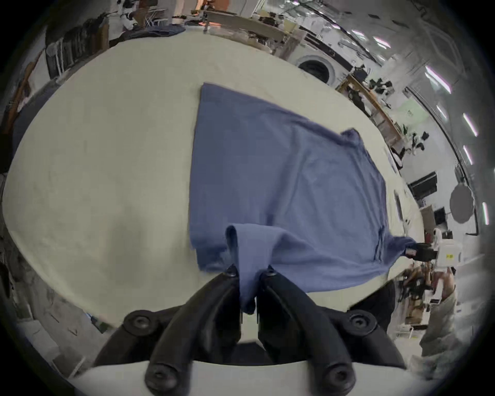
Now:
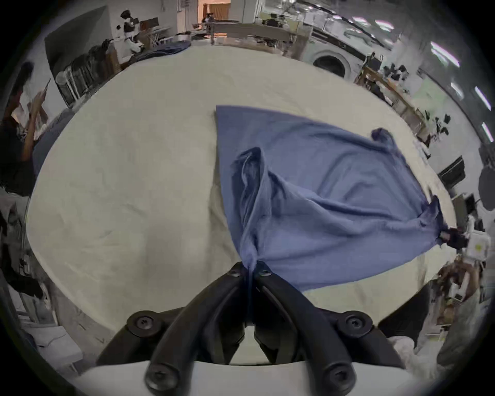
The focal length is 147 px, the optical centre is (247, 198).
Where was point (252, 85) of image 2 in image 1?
[238, 78]
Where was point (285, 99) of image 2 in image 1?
[268, 95]
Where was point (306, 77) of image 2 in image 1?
[291, 78]
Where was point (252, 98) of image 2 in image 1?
[237, 90]
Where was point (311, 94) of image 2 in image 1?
[293, 94]
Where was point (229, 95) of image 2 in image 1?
[215, 84]
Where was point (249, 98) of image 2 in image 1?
[234, 90]
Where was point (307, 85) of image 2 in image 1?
[291, 85]
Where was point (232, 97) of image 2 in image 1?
[218, 87]
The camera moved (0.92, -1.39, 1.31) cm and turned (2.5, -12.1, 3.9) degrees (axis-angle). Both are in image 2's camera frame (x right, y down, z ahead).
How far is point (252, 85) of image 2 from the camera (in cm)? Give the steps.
Same point in image 1: (238, 78)
Lens distortion: too large to triangulate
Estimated depth ≈ 31.7 cm
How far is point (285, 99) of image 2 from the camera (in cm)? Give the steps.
Same point in image 1: (268, 95)
Lens distortion: too large to triangulate
Estimated depth ≈ 31.2 cm
